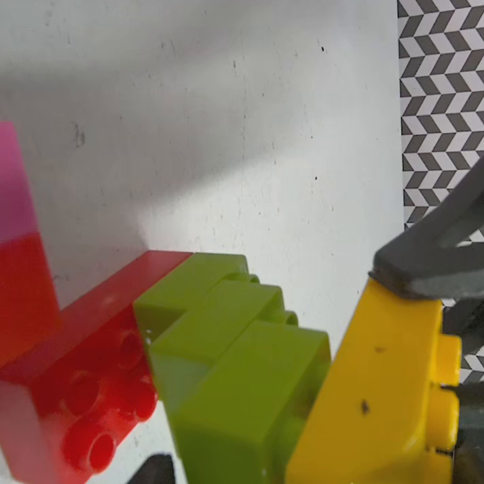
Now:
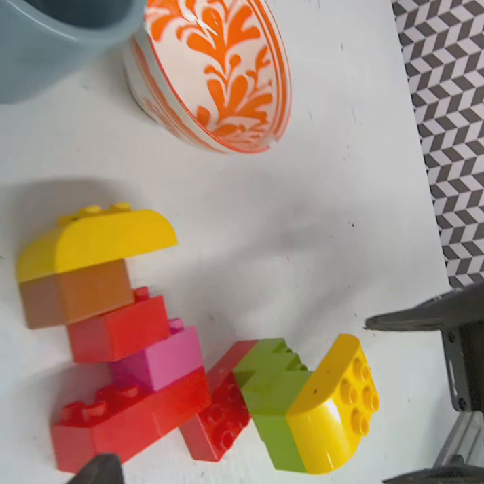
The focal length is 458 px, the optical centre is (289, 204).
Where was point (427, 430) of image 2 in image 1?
hidden
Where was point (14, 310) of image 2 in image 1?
out of view
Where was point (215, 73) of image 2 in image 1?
out of view
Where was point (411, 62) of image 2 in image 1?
out of view
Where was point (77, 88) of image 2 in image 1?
out of view
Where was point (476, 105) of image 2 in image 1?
out of view
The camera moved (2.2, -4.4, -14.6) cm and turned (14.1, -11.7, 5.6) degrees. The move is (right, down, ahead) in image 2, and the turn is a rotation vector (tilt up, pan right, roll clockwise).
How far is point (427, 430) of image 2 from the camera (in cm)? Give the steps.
Same point in image 1: hidden, so can't triangulate
Depth ≈ 53.8 cm
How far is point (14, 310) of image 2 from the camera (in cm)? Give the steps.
Same point in image 1: out of view, so can't triangulate
Depth ≈ 19.6 cm
